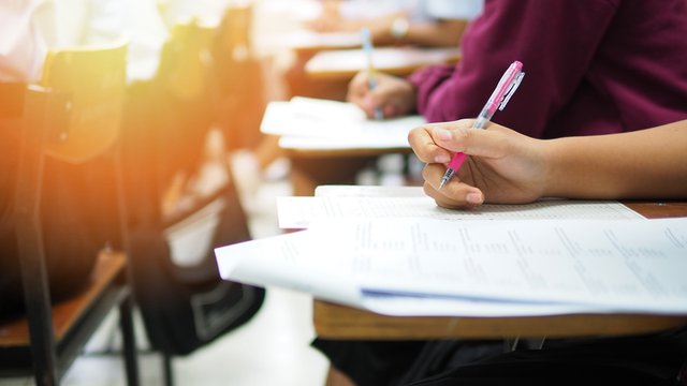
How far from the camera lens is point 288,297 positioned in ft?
7.63

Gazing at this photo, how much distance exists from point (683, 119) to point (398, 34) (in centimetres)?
192

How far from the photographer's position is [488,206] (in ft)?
2.30

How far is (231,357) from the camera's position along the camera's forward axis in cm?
195

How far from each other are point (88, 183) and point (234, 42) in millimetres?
1952

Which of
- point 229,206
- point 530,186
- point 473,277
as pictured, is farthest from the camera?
point 229,206

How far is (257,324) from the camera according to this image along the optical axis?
84.4 inches

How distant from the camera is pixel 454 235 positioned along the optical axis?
0.58 metres

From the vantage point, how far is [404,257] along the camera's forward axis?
52cm

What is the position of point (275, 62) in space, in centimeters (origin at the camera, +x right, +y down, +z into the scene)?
(-48, -92, 467)

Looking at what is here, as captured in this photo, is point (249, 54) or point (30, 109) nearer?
point (30, 109)

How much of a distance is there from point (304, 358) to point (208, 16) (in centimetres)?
145

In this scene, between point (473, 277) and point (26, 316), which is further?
point (26, 316)

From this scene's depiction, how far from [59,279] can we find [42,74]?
38 cm

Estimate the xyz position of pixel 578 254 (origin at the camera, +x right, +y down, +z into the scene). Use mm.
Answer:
(188, 49, 529)

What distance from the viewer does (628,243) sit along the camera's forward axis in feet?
1.82

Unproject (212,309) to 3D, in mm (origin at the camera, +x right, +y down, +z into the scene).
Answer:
(-373, 331, 1877)

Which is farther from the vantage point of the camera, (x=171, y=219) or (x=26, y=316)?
(x=171, y=219)

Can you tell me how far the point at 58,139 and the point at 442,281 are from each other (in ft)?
2.44

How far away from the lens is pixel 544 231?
588 millimetres

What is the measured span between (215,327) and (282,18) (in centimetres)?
423

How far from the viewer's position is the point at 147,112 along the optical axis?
171 centimetres

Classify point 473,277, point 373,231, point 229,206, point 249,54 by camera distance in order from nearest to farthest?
point 473,277 < point 373,231 < point 229,206 < point 249,54
